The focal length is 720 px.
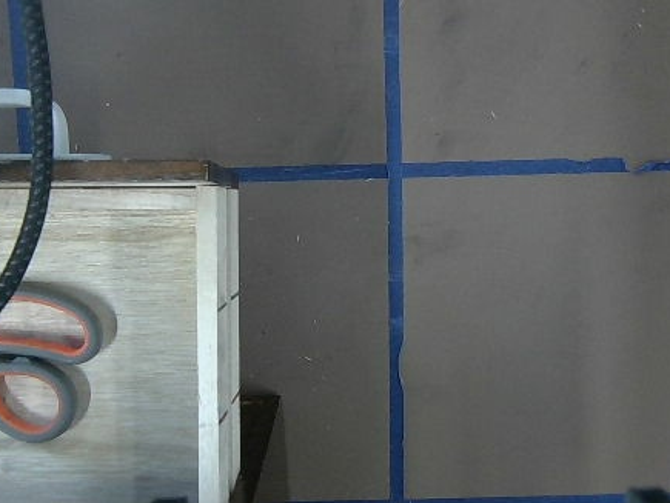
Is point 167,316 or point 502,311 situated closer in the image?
point 167,316

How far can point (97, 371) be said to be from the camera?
373 mm

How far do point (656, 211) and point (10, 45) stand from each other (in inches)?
17.41

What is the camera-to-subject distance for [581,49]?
1.516 ft

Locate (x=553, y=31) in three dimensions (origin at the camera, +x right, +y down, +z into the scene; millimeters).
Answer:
(142, -143, 461)

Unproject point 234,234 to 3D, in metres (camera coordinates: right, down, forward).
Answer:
(-0.050, -0.009, 0.362)

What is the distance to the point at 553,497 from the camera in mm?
510

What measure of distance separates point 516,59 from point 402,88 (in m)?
0.076

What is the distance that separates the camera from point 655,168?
473 mm

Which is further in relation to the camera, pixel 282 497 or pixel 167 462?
pixel 282 497

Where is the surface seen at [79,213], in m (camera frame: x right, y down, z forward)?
(-0.130, -0.020, 0.367)

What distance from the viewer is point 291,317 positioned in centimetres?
49.4

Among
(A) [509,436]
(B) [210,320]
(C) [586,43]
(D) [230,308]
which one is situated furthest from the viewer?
(A) [509,436]

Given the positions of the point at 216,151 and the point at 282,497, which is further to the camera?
the point at 282,497

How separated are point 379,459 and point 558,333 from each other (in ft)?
0.504

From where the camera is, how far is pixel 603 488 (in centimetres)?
50.8

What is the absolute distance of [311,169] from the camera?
0.478 metres

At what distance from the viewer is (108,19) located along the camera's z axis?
46.6 cm

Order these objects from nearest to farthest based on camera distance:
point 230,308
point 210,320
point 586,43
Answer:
point 210,320
point 230,308
point 586,43

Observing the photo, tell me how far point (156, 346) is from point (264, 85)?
0.630 feet

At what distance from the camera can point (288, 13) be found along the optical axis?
1.518ft

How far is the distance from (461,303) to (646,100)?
18.1cm

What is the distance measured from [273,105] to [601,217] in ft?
0.761
